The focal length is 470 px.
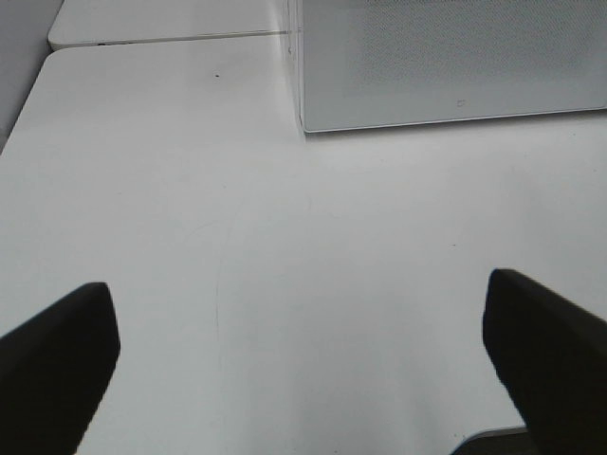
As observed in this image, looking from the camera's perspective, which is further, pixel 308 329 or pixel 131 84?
pixel 131 84

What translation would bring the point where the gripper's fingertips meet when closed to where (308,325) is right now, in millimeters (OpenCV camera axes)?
(6, 67, 267)

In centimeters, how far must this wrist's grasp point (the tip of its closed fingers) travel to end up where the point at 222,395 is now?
26.3

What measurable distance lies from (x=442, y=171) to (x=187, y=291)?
289 millimetres

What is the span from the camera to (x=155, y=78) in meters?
0.632

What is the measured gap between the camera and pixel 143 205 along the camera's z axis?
0.482 metres

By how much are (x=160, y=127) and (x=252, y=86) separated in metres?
0.132

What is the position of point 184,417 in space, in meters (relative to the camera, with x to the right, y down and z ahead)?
(-0.085, 0.153, 0.343)

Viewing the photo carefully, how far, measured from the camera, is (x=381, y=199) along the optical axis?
47.7 centimetres

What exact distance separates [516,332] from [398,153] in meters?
0.428

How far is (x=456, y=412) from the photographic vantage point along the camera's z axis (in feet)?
1.119

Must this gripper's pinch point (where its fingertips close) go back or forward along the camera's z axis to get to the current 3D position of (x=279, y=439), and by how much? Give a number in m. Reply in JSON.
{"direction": "forward", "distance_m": 0.211}

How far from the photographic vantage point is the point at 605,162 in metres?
0.501

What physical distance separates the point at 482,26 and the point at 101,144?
42.7cm

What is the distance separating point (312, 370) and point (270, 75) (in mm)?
406

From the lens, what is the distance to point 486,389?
1.153ft

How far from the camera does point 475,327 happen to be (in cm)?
38.3

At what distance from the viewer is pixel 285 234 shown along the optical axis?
1.483 ft

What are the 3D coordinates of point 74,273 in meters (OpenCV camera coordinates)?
(-0.206, 0.061, 0.429)

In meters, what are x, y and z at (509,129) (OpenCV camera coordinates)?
(0.239, -0.089, 0.542)

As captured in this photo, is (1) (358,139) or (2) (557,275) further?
(1) (358,139)

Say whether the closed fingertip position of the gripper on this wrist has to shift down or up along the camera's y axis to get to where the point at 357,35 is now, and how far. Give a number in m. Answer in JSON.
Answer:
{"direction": "up", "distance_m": 0.192}

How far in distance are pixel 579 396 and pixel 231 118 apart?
0.525 metres

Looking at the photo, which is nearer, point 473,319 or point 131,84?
point 473,319

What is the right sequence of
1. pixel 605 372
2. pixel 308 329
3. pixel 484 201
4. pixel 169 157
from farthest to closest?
1. pixel 169 157
2. pixel 484 201
3. pixel 308 329
4. pixel 605 372

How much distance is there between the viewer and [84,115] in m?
0.583

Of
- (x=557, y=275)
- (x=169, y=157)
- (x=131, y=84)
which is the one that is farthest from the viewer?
(x=131, y=84)
